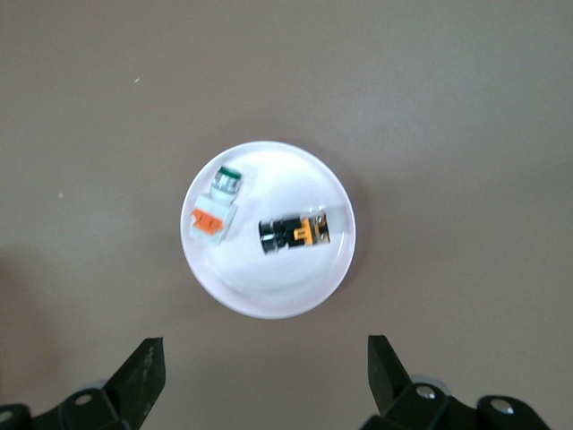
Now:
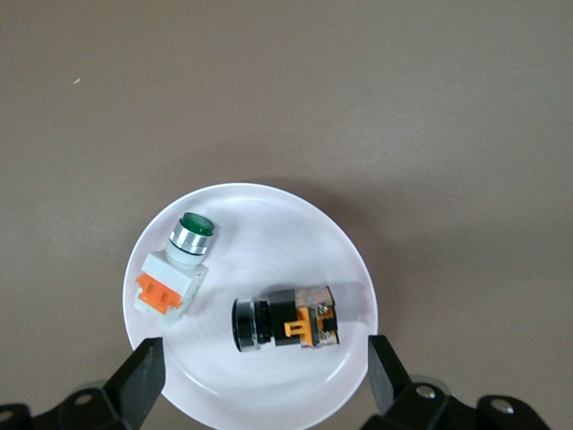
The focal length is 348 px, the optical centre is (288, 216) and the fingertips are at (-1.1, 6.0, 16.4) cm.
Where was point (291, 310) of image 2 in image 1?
[297, 222]
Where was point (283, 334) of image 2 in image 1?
[293, 238]
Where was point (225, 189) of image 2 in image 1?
[249, 147]
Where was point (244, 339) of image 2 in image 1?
[269, 244]
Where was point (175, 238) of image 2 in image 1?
[215, 183]
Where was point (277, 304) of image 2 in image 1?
[287, 220]
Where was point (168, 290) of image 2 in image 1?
[213, 219]
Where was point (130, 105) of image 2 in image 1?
[176, 94]
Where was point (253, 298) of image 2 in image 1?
[272, 219]
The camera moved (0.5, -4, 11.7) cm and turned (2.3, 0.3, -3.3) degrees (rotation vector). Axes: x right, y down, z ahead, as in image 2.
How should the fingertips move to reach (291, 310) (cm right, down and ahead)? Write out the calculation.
In image 1: (297, 222)
Lens distortion: small
Without the rotation = (297, 222) rotated by (-2.3, -0.3, 3.3) degrees = (294, 236)
Disparity in y = 236 - 310 = -74 px
Pixels from centre = 236 - 216 = 20 px
Depth = (focal length × move down - pixels from centre × move ahead) / disparity = (348 × (-4) - 20 × 11.7) / (-74) = (-1392 - 234) / (-74) = -1626 / (-74) = 22.0 cm
Right of the camera = (x - centre x) × depth / focal length = (291 - 288) × 22.0 / 348 = 0.2 cm
Down from the camera = (y - centre y) × depth / focal length = (310 - 216) × 22.0 / 348 = 5.9 cm
From the fingertips = (right, down, depth) - fingertips = (0.2, 5.9, 22.0) - (-1.1, 6.0, 16.4) = (1.3, -0.1, 5.6) cm
Would the fingertips close on that exact spot? no
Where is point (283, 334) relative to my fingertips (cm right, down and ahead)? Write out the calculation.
In image 1: (293, 238)
Lens distortion: small
Without the rotation = (293, 238) rotated by (-2.3, -0.3, 3.3) degrees = (290, 252)
Disparity in y = 252 - 334 = -82 px
Pixels from centre = 252 - 216 = 36 px
Depth = (focal length × move down - pixels from centre × move ahead) / disparity = (348 × (-4) - 36 × 11.7) / (-82) = (-1392 - 421.2) / (-82) = -1813.2 / (-82) = 22.1 cm
Right of the camera = (x - centre x) × depth / focal length = (283 - 288) × 22.1 / 348 = -0.3 cm
Down from the camera = (y - centre y) × depth / focal length = (334 - 216) × 22.1 / 348 = 7.5 cm
From the fingertips = (right, down, depth) - fingertips = (-0.3, 7.5, 22.1) - (-1.1, 6.0, 16.4) = (0.8, 1.5, 5.7) cm
Would the fingertips close on that exact spot? no
